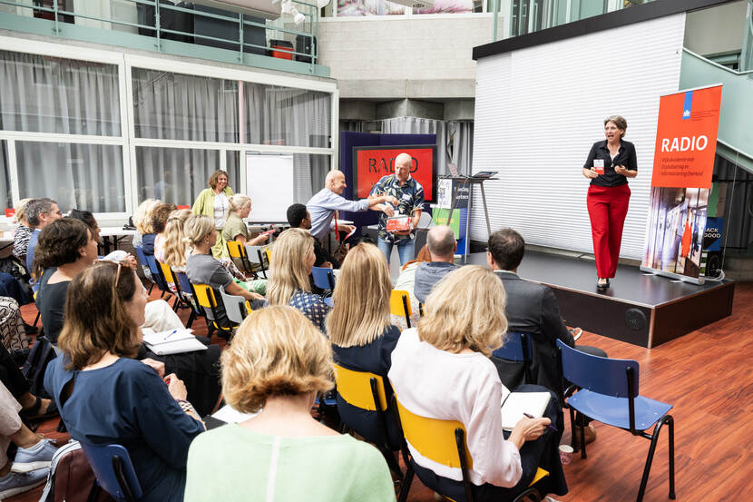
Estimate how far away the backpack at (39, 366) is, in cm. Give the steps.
Edge pixels: (43, 336), (34, 395)
Actual span ~ 34.2 cm
Apparent span = sqrt((43 - 34)**2 + (395 - 336)**2) = 60 px
Focal length ~ 480 px
Depth = focal length * actual span / apparent span = 480 * 34.2 / 60 = 273.6 cm
